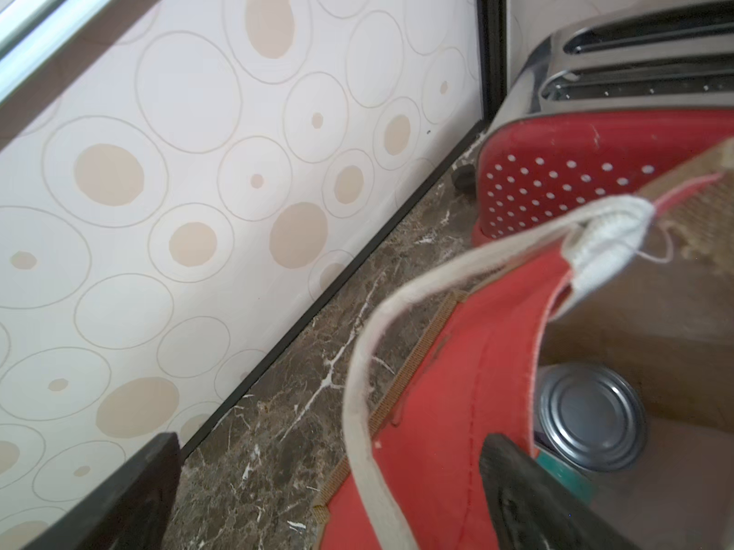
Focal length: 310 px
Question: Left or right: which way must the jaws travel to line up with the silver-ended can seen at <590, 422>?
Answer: right

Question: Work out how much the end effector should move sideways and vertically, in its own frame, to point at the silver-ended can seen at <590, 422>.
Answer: 8.0 inches to the right / 4.7 inches down

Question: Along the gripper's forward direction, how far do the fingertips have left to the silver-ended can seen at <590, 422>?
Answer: ~4.1 inches

